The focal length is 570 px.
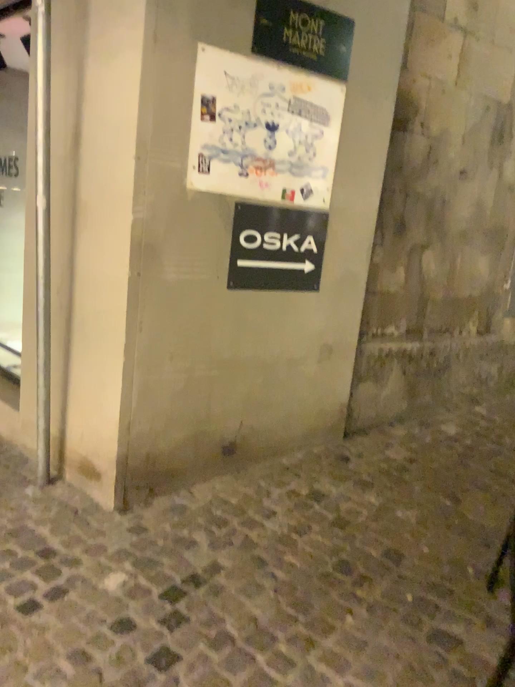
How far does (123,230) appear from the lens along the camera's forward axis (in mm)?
2391

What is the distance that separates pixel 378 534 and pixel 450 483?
0.68 metres

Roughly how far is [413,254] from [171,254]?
1.64 meters

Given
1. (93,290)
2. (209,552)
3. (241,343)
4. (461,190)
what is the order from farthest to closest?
(461,190) > (241,343) > (93,290) > (209,552)

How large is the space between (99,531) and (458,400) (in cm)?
258

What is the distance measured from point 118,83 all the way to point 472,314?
2.70 metres

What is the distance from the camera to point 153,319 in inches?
96.8

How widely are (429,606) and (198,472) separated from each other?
4.09 ft

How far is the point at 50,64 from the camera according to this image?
7.74ft

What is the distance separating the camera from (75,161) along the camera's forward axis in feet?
8.78

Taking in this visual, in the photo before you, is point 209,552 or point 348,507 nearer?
point 209,552

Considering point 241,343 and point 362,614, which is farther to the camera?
point 241,343

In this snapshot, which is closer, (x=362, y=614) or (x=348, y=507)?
(x=362, y=614)

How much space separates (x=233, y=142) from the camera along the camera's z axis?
249 centimetres

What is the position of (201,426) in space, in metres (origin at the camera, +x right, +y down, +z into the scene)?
(-0.27, 0.44, 2.74)

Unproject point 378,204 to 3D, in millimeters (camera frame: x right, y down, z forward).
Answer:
(678, -735, 3160)

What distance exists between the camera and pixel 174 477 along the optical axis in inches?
108

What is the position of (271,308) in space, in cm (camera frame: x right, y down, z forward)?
(7, -14, 281)

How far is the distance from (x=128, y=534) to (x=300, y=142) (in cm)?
191

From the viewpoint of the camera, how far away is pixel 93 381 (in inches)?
102

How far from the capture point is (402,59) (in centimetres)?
299

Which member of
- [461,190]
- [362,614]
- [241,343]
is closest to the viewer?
[362,614]

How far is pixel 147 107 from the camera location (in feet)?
7.36
